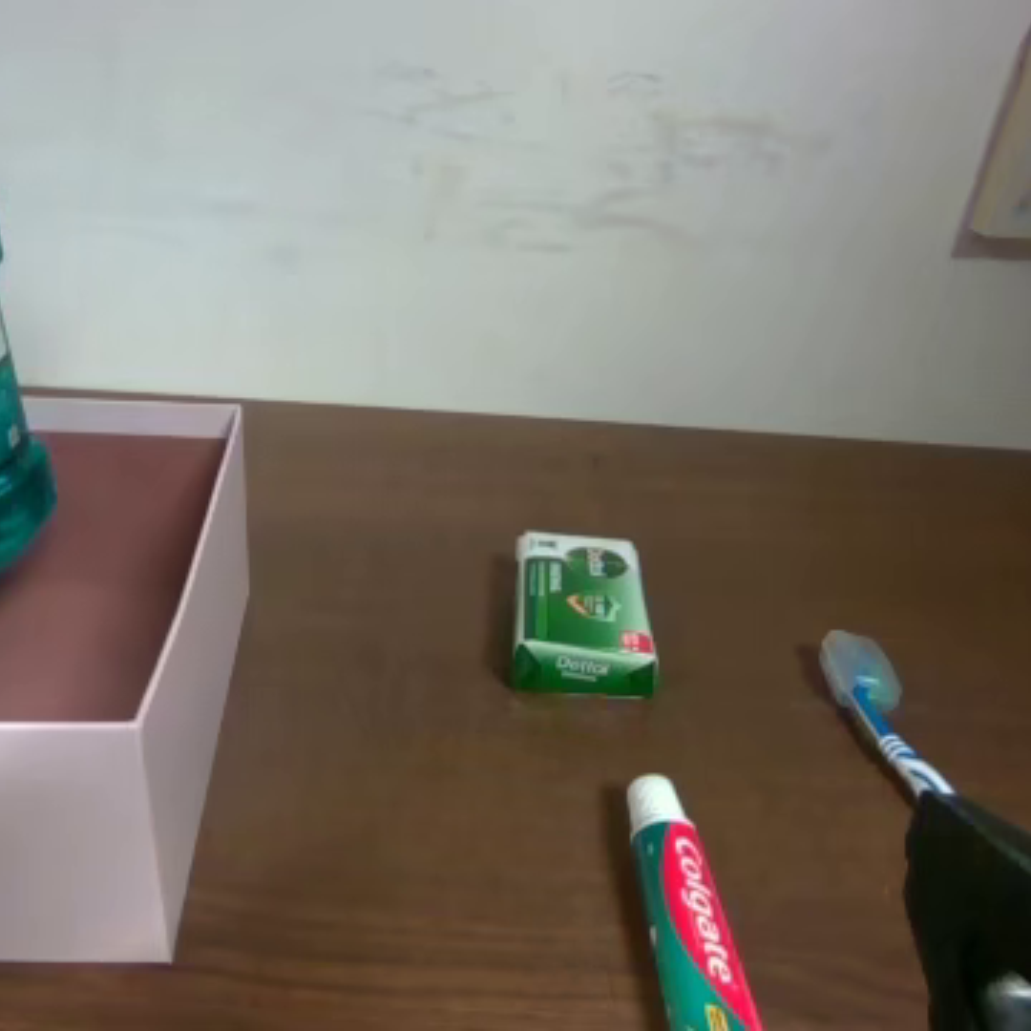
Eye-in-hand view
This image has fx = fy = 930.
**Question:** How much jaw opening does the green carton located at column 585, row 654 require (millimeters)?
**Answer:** Around 54 mm across.

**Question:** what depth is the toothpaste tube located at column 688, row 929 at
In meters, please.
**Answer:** I'd estimate 0.263 m.

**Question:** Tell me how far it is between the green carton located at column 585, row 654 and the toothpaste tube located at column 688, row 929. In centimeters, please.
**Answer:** Approximately 12.1 cm.

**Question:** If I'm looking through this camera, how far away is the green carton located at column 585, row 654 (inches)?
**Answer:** 14.4 in, roughly.

